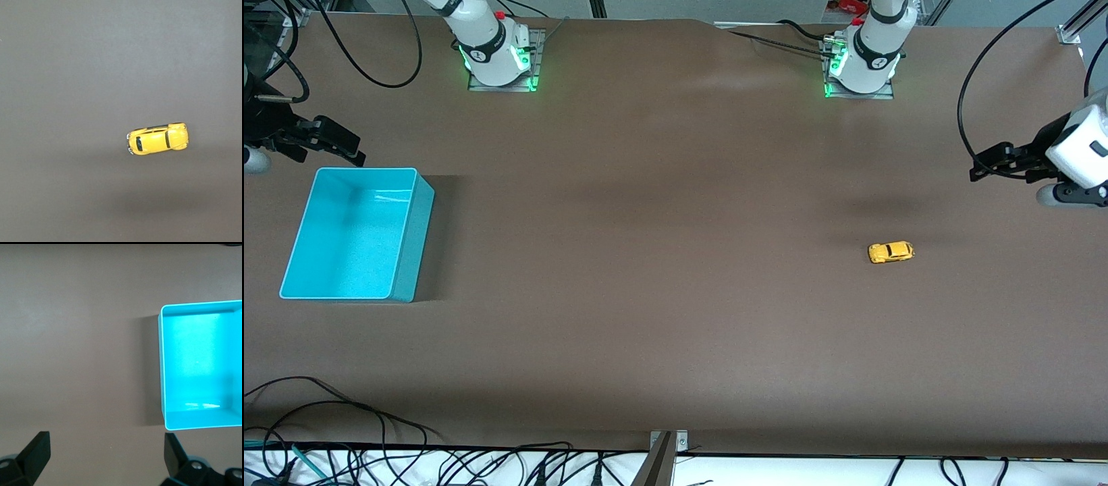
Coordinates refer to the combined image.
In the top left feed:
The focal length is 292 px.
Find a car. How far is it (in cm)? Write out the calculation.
Location: (157, 139)
Opposite edges: (128, 143), (187, 135)
Apparent size = sqrt((187 - 128)^2 + (143 - 135)^2) = 60 px
Real size: about 10.7 cm
Depth = focal length * real size / apparent size = 292 * 10.7 / 60 = 52.1 cm
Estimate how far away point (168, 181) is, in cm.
55.4
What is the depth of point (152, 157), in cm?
54.3
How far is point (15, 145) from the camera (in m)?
0.534
